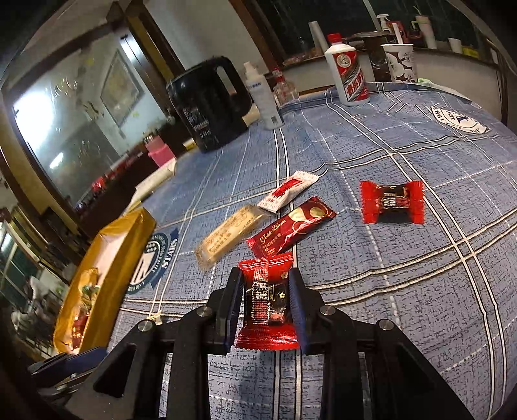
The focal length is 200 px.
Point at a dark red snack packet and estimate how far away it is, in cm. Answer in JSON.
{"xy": [291, 228], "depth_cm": 18.0}
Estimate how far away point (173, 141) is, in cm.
145.2
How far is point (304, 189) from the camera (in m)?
0.22
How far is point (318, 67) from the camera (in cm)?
109.7
